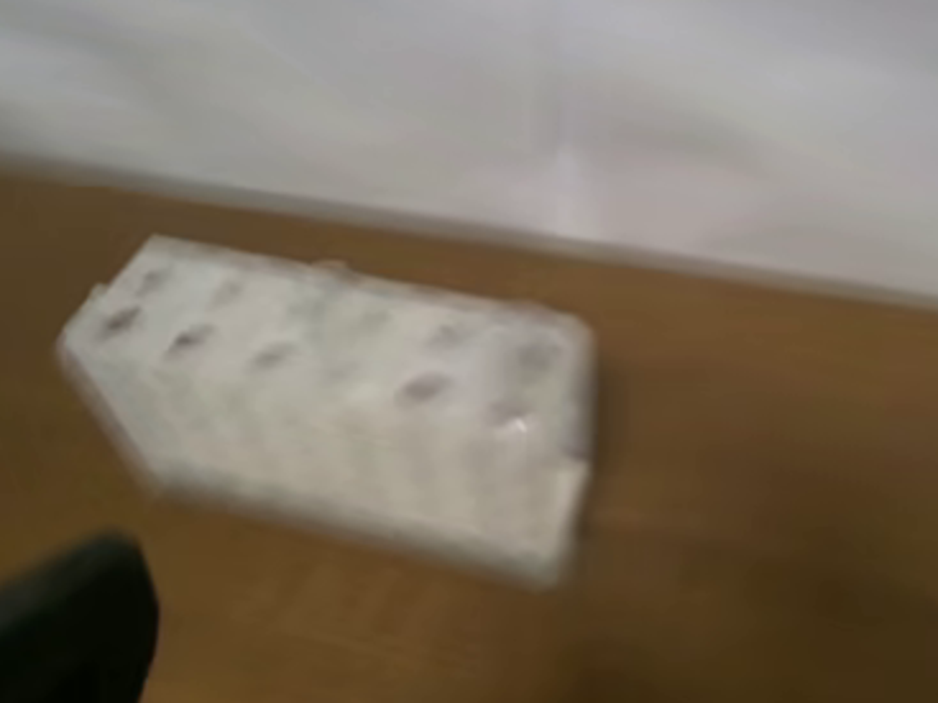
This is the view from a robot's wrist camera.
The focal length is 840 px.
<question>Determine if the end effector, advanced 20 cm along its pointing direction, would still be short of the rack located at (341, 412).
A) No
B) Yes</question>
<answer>A</answer>
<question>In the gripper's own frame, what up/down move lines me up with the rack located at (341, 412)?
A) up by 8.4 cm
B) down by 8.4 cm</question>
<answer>B</answer>
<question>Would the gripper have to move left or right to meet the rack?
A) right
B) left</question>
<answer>B</answer>
